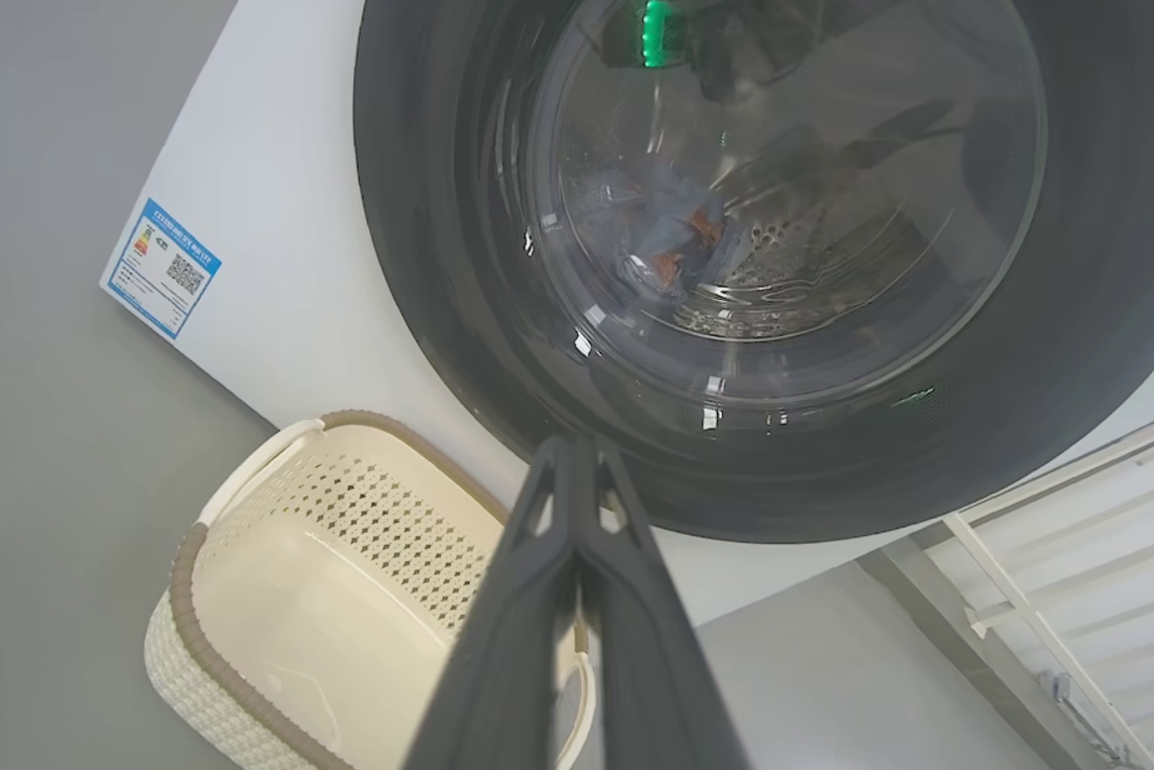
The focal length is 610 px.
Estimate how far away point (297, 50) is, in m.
0.369
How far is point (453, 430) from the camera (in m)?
0.509
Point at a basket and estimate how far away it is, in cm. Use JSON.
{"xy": [336, 551], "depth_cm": 55.2}
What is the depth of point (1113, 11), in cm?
26.9
